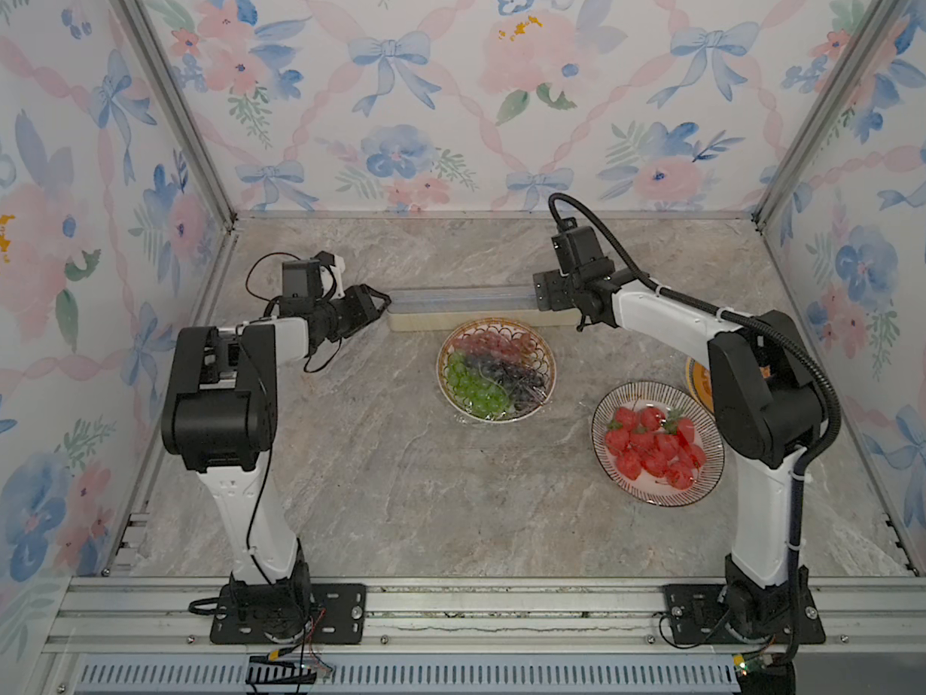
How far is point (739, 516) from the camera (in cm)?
64.3
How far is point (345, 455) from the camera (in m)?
0.90
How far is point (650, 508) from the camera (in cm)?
84.0
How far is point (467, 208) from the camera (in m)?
1.27
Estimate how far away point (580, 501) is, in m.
0.86
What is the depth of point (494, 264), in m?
1.15
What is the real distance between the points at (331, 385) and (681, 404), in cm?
59.3
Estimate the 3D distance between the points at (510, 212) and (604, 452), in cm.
58.1
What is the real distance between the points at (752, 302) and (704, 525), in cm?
45.6
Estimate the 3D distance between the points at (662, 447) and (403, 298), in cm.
49.6
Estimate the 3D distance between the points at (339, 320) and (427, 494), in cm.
30.2
